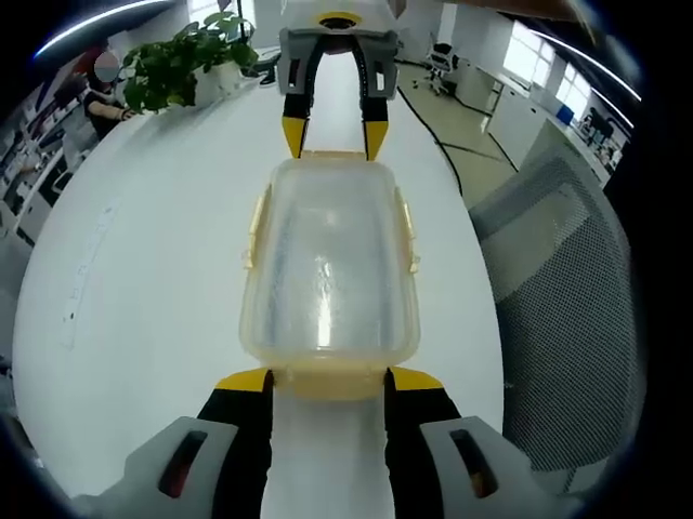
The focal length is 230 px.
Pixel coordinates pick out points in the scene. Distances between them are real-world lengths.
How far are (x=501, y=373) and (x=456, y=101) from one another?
147.82 inches

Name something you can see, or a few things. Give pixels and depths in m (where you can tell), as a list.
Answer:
- potted plant (179, 65)
- white tabletop (142, 281): 0.206 m
- clear container (327, 270)

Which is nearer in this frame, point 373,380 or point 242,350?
point 373,380

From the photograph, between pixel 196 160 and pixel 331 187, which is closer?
pixel 331 187

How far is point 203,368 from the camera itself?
17.0cm

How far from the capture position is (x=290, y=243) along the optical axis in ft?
0.625

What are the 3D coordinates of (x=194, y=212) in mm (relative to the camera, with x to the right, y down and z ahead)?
(-192, -66, 257)

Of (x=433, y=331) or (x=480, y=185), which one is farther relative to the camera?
(x=480, y=185)

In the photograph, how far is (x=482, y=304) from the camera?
21.2 centimetres

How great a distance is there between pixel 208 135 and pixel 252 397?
471 mm

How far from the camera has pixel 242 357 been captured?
180 millimetres

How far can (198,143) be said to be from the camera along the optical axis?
0.341 m

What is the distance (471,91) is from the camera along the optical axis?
84.44 inches

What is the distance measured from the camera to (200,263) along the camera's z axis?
0.729 feet

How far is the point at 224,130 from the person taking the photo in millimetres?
359

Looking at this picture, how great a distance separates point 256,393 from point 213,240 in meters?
0.207

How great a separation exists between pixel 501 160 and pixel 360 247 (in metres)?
2.510

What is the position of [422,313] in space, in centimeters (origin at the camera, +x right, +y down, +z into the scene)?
(8.0, 4.9, 20.7)
